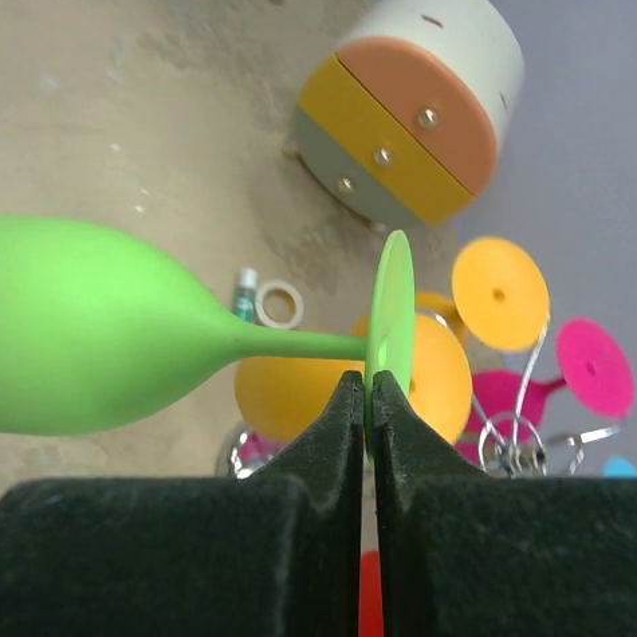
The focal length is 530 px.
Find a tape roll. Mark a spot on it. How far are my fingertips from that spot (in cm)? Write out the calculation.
Where the fingertips would meet: at (365, 378), depth ≈ 15.0 cm
Tape roll: at (272, 287), depth ≈ 61.5 cm
Ahead = object depth − fingertip depth = 61.5 − 15.0 = 46.5 cm
Right of the fingertips ≈ -11.2 cm
Down from the fingertips ≈ -5.6 cm
Total distance = √(ahead² + right² + down²) = √(46.5² + (-11.2)² + (-5.6)²) = 48.2 cm
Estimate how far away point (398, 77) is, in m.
0.526
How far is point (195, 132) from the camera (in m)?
0.618
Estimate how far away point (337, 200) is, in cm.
71.8
